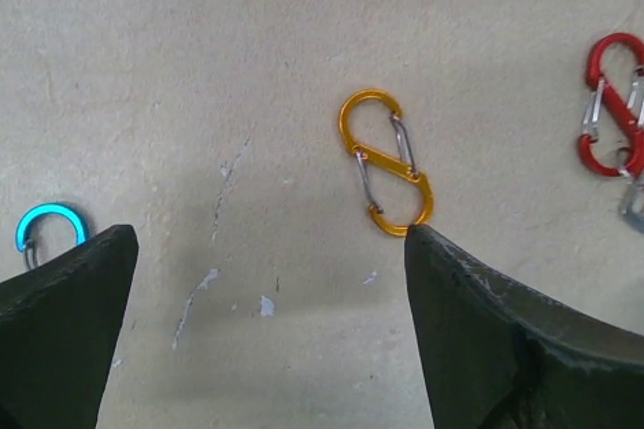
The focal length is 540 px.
A person faces the camera. To push the red clip seen at (630, 122) toward the orange S-shaped metal clip seen at (366, 155), which way should they slide it, their right or left?
A) left
B) right
Answer: B
If you were moving the red clip seen at (630, 122) instead, would you move it left or right, as the camera sees it, to put it dead centre?
A) left
B) right
Answer: A
